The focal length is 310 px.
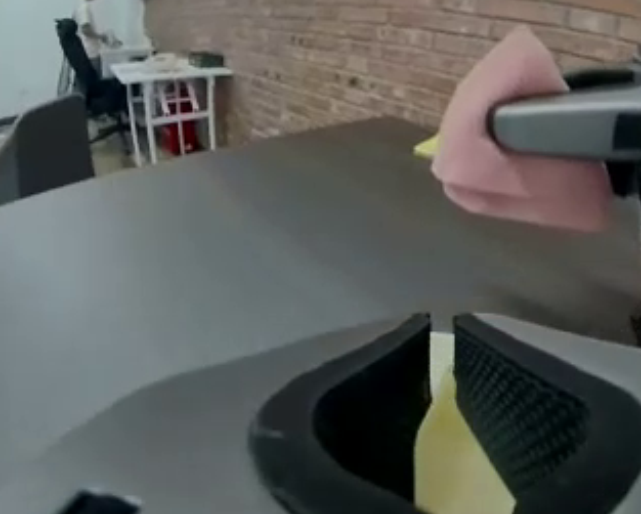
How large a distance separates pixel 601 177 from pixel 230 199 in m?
0.506

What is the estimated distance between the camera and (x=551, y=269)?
348 millimetres

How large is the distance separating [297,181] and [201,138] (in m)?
2.329

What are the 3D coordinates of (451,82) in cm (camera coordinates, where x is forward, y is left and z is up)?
(72.0, -34.7, 48.7)

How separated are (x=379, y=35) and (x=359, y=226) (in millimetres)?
769

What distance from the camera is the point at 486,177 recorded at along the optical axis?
0.477 ft

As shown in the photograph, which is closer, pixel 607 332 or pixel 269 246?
pixel 607 332

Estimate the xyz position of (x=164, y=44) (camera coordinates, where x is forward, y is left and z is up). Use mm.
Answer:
(2670, 1699, 1900)

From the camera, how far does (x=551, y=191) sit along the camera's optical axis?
0.133 meters

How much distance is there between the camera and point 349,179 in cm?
57.7

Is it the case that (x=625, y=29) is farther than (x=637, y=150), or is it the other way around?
(x=625, y=29)

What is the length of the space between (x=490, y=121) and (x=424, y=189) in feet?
1.423

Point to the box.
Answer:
(463,504)

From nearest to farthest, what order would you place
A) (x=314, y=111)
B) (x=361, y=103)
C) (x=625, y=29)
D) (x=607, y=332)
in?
(x=607, y=332), (x=625, y=29), (x=361, y=103), (x=314, y=111)

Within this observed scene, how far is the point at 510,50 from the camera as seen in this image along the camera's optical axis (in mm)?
105

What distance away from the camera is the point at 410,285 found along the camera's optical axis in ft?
1.186

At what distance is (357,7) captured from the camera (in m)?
0.847

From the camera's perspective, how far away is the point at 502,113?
4.57 inches
